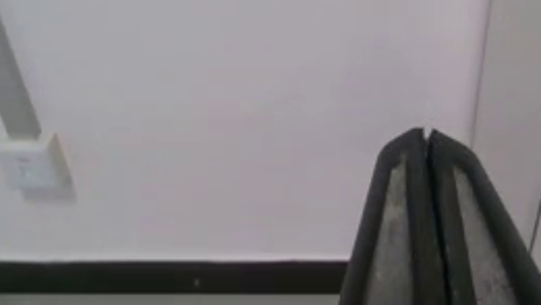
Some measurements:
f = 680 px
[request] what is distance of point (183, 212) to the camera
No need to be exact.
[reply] ~94 centimetres
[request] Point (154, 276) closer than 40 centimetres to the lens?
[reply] no
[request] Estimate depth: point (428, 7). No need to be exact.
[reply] ~73 centimetres
